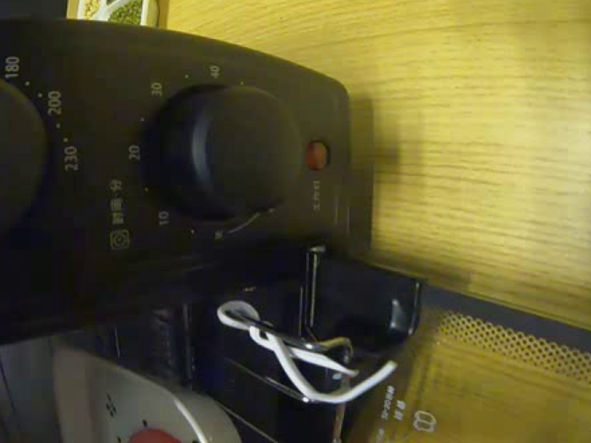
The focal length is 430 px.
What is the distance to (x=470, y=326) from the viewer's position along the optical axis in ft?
0.498

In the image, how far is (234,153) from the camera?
0.102 m

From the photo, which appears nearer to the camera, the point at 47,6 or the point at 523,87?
the point at 523,87

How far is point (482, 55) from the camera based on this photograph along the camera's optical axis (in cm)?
14.5

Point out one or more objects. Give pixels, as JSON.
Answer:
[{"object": "wooden table", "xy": [574, 67]}, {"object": "toaster oven", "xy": [36, 188]}, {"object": "white plate", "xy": [130, 423]}]

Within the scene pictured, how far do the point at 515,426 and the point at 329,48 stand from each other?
0.204 m

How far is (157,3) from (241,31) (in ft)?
0.407

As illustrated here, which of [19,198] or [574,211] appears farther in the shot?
[574,211]

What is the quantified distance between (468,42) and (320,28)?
7.9 centimetres

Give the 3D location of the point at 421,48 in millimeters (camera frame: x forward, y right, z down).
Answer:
(163, 54, -85)

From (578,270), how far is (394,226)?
7.9cm

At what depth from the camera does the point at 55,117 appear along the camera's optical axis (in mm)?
83

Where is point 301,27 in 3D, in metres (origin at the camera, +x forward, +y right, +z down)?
(0.205, 0.007, -0.117)

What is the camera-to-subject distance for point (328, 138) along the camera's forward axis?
14.9 cm

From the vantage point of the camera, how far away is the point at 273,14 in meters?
0.218

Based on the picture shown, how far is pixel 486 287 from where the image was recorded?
14.8cm

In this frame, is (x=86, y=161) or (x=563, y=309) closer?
(x=86, y=161)

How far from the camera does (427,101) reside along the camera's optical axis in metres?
0.164
